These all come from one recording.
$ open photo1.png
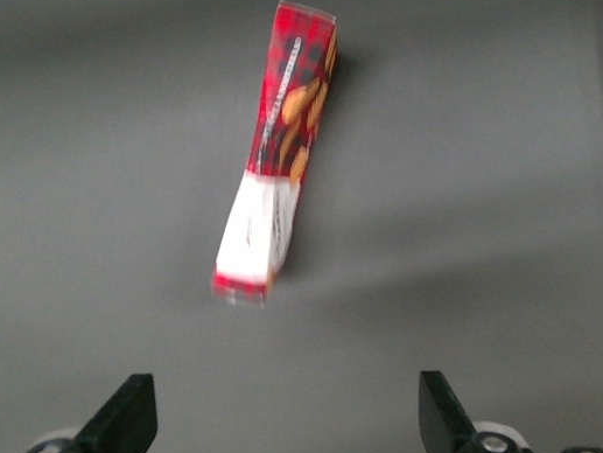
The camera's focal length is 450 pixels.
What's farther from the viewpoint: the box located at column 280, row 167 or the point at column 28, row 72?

The farther one is the point at column 28, row 72.

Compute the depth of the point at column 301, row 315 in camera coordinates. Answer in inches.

17.2 inches or so.

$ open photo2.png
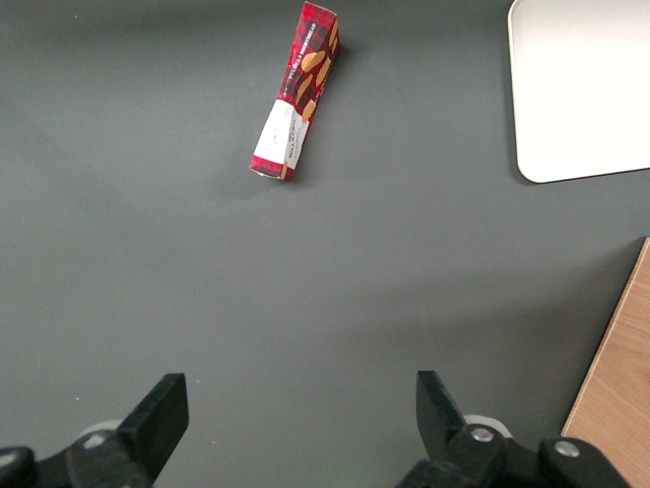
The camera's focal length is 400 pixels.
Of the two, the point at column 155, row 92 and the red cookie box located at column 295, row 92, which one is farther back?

Probably the point at column 155, row 92.

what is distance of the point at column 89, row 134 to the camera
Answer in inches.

Estimated at 23.4 inches.

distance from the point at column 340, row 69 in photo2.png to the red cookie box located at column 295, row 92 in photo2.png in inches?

Roughly 4.8 inches.

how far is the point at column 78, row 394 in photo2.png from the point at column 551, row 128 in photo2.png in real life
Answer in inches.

Estimated: 33.9 inches.

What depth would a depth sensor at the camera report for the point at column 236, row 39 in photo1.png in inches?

The point at column 236, row 39 in photo1.png sits about 16.0 inches away.

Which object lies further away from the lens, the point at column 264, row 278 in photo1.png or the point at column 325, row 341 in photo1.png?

The point at column 325, row 341 in photo1.png.

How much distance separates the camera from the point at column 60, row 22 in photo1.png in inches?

That's 16.3 inches.

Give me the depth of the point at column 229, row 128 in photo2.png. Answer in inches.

I'd estimate 23.1 inches.

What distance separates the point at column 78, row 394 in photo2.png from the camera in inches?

Looks like 26.0 inches.

